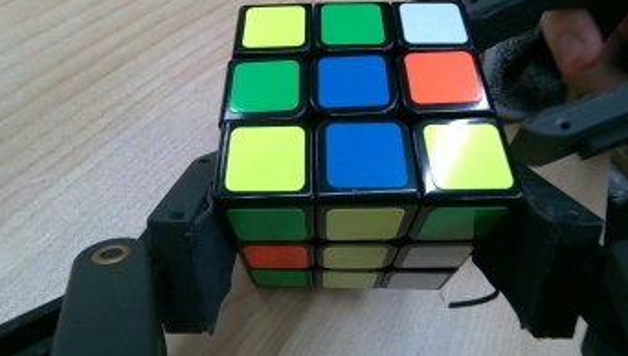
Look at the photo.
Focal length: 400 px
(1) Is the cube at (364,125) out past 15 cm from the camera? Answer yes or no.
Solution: No
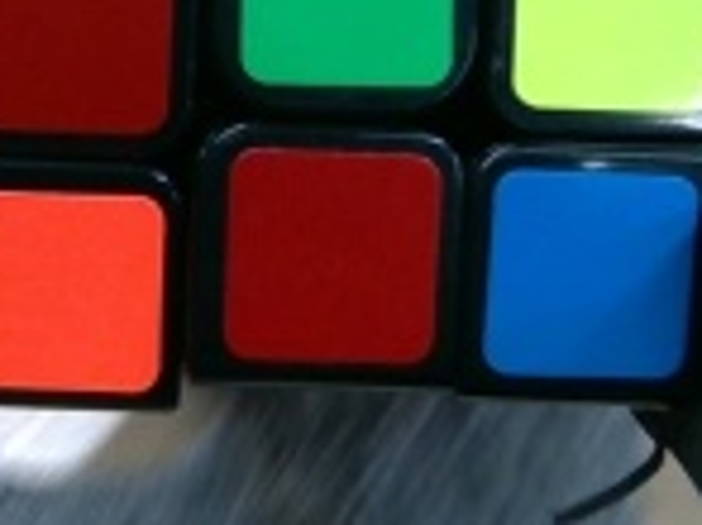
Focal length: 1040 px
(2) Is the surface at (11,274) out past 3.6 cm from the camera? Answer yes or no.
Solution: Yes
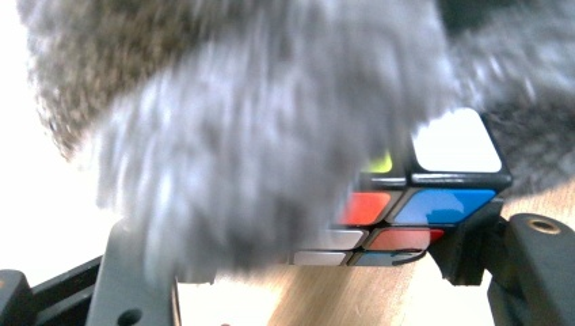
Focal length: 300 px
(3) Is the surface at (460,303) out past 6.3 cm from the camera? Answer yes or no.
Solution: Yes
